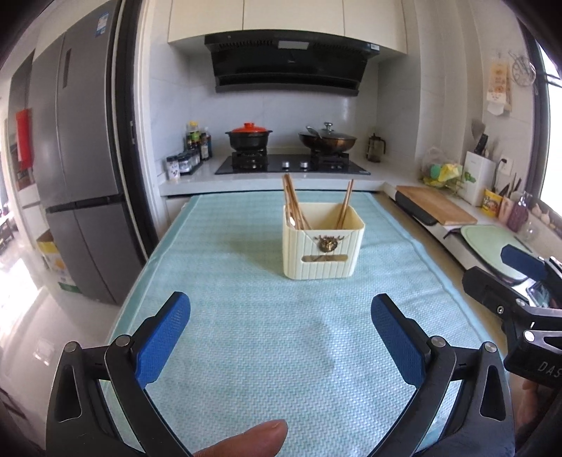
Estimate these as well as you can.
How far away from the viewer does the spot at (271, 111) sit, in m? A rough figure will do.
Roughly 1.24 metres.
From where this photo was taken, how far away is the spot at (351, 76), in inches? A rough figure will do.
Roughly 40 inches.
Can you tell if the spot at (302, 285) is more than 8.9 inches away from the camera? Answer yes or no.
Yes.
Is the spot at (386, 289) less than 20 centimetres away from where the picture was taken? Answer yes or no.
No.
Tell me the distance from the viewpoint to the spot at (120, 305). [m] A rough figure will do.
Roughly 1.17 metres.
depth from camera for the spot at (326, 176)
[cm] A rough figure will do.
Roughly 93 centimetres.
